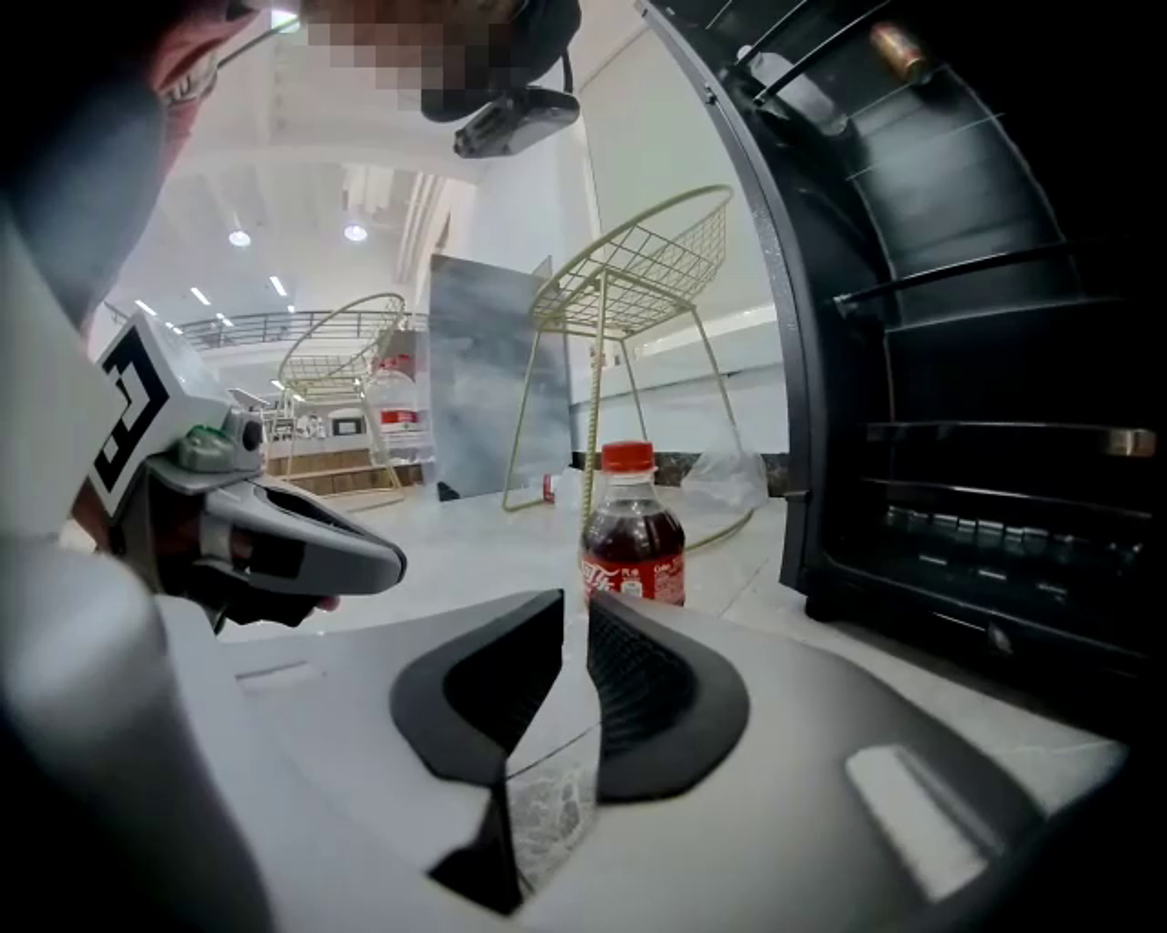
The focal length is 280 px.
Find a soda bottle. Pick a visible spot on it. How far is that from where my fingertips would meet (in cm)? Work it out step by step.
Where the fingertips would meet: at (560, 588), depth ≈ 10.7 cm
Soda bottle: at (631, 538), depth ≈ 13.2 cm
Forward = object depth − fingertip depth = 13.2 − 10.7 = 2.5 cm
Right of the fingertips ≈ 3.4 cm
Down from the fingertips ≈ -1.3 cm
Distance = √(forward² + right² + down²) = √(2.5² + 3.4² + (-1.3)²) = 4.4 cm
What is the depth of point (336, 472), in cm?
101.6
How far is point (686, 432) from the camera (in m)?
0.71
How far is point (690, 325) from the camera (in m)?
0.87
